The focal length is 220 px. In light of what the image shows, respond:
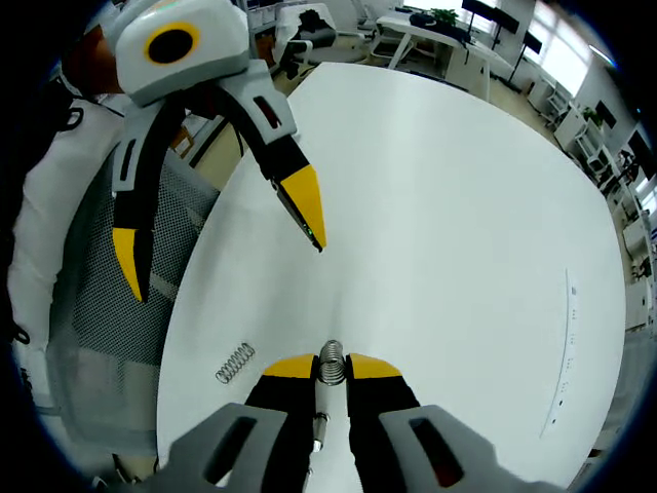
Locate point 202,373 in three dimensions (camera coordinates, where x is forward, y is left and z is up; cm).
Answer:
(18.7, 14.7, -13.5)

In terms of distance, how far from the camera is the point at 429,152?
0.28 metres

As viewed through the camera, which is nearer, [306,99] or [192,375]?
[192,375]

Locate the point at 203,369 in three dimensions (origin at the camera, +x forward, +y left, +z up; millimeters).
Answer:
(189, 145, -130)

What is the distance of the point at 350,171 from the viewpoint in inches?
10.64

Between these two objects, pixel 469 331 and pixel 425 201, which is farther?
pixel 425 201

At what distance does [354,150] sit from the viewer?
284 mm

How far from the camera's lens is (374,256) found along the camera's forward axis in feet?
0.75

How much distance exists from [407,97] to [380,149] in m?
0.20

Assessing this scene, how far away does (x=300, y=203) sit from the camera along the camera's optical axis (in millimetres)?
117

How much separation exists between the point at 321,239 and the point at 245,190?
0.19 metres

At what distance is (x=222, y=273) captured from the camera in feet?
0.74

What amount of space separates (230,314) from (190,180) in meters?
0.18

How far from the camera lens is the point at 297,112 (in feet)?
1.06

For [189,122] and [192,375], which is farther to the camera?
[189,122]

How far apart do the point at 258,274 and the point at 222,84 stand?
0.612 ft

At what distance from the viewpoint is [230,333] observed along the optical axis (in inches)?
8.03
